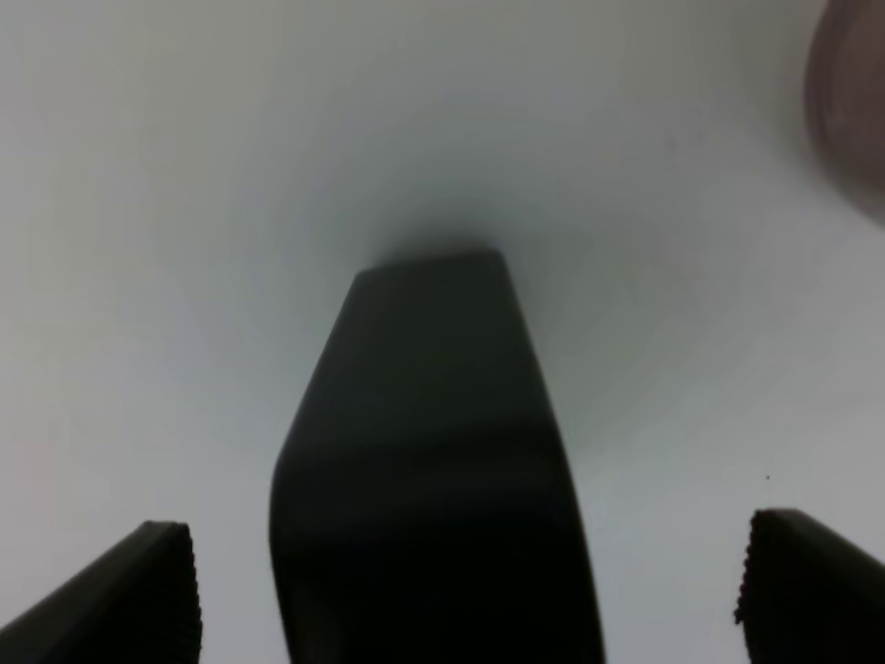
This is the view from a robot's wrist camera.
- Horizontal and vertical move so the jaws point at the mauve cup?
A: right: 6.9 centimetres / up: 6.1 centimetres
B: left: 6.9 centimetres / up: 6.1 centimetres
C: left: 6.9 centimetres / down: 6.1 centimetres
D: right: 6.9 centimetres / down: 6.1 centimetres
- A
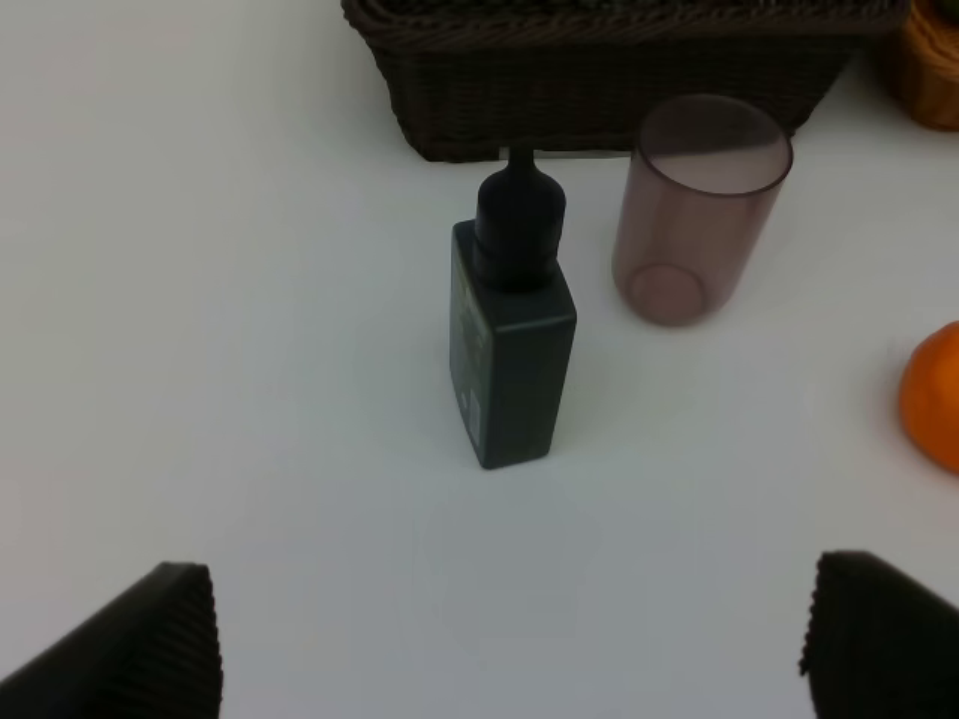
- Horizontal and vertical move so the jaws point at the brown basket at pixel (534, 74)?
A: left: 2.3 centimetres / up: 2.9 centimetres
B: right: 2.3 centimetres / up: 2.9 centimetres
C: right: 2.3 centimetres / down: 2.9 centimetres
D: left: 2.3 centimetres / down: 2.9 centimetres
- B
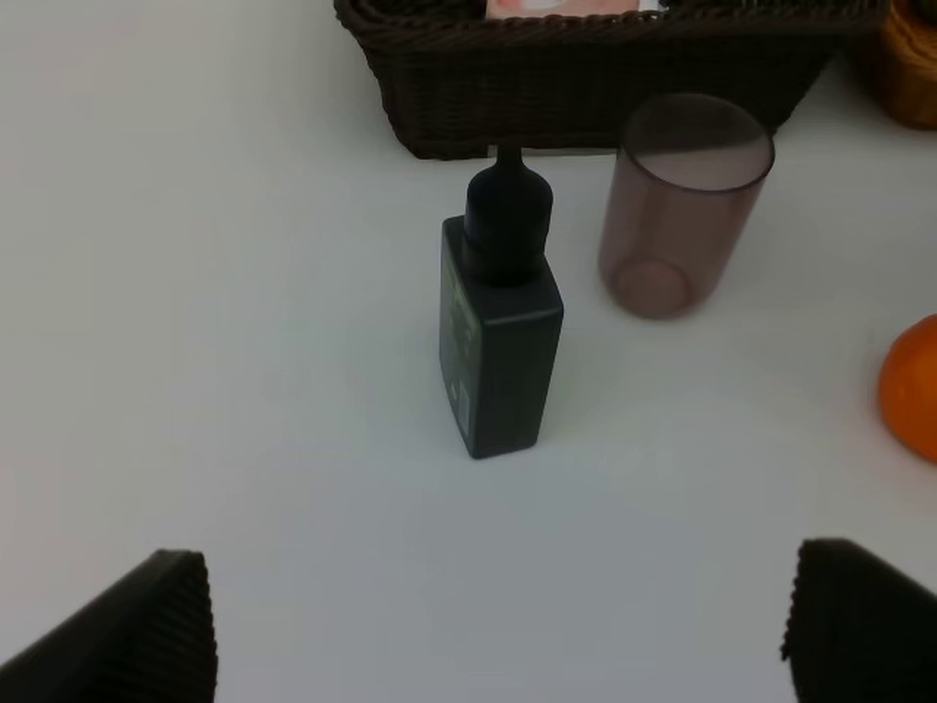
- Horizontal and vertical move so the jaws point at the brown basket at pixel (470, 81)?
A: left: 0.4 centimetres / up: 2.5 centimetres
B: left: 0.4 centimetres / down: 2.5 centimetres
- A
